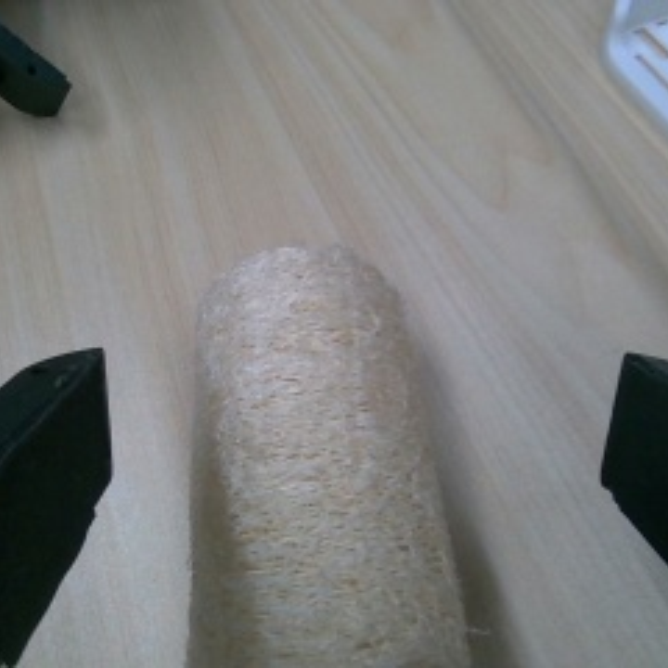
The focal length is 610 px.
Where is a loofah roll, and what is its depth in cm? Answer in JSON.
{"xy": [324, 591], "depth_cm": 9.0}
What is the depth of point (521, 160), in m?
0.188
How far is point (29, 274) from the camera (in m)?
0.183
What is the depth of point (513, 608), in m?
0.130
